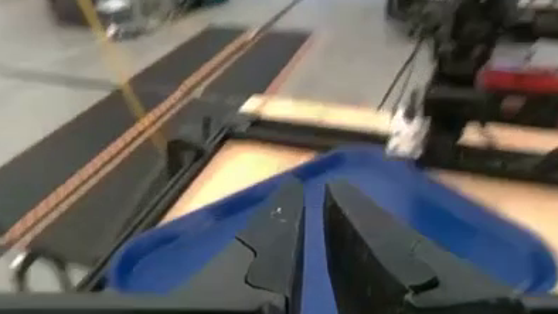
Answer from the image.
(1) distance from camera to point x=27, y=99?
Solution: 2.93 m
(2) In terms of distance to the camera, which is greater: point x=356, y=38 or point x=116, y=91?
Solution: point x=356, y=38
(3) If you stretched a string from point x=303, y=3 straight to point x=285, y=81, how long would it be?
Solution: 2.07 m
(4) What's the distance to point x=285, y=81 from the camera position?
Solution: 3.13 m
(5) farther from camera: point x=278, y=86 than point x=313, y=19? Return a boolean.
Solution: false
